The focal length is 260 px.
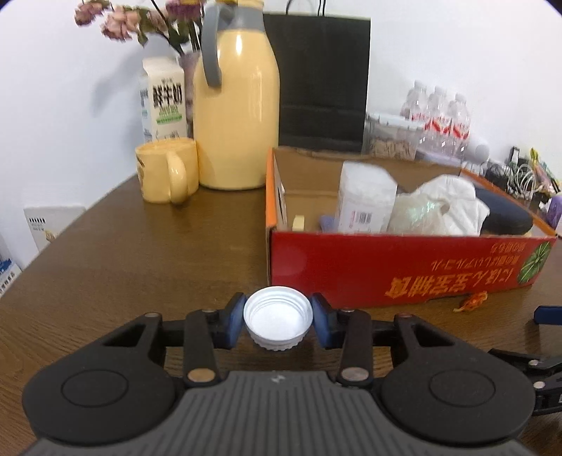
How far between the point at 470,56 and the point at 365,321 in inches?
30.85

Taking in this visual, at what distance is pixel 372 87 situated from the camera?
525 millimetres

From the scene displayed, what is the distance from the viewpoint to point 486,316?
0.573 feet

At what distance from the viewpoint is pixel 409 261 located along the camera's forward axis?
165 millimetres

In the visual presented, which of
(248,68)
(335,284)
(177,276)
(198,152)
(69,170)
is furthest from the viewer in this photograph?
(69,170)

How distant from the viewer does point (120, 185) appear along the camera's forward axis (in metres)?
0.418

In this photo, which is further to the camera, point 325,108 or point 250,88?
point 325,108

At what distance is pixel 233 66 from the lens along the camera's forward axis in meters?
0.302

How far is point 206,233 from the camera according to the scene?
0.285 m

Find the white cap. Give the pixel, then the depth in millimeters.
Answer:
[278, 322], 129 millimeters

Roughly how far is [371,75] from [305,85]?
0.669 feet

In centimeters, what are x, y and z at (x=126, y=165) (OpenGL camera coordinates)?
(-43.2, 19.5, -63.5)

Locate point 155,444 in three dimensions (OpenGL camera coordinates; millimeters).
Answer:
(-23, -40, -33)

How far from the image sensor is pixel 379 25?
0.437 meters

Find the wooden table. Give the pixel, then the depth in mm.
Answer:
[133,259], 236 mm

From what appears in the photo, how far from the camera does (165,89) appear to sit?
387 mm

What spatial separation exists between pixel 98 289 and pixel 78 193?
0.722m

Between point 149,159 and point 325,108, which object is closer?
point 149,159

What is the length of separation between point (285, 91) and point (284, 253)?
412 mm
